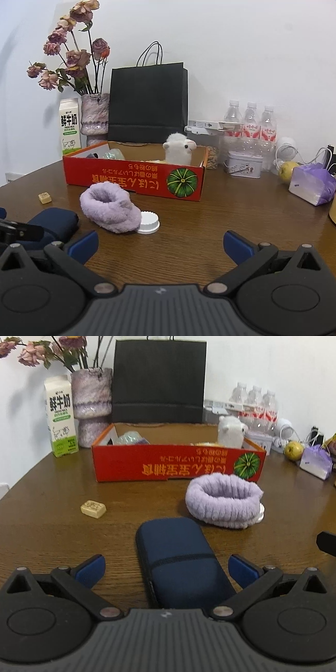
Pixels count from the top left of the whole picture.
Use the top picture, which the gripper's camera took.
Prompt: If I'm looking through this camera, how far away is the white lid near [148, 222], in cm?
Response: 25.9 cm

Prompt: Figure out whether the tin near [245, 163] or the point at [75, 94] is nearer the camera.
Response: the tin near [245, 163]

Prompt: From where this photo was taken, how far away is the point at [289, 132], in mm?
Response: 581 mm

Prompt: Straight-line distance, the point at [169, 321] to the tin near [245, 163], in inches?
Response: 20.9 in

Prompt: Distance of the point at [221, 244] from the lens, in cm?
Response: 24.0 cm

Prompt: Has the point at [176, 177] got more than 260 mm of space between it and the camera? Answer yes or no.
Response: yes

